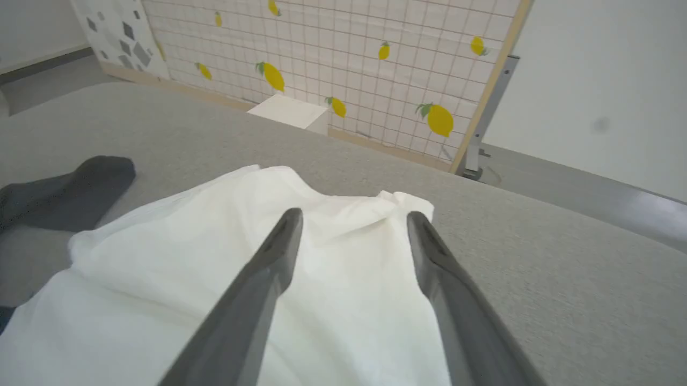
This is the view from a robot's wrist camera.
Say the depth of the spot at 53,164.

about 30.6 centimetres

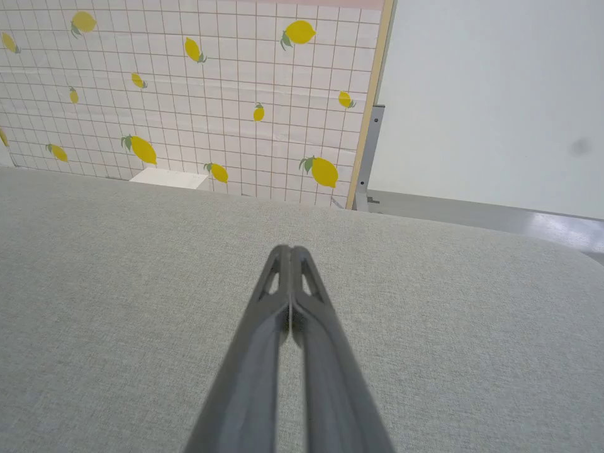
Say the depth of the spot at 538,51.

about 87.9 centimetres

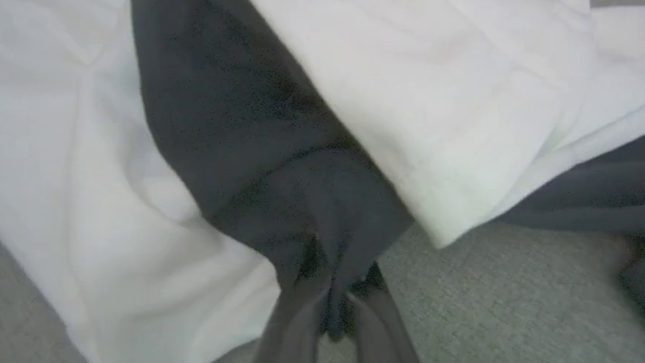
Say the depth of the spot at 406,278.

about 12.6 centimetres

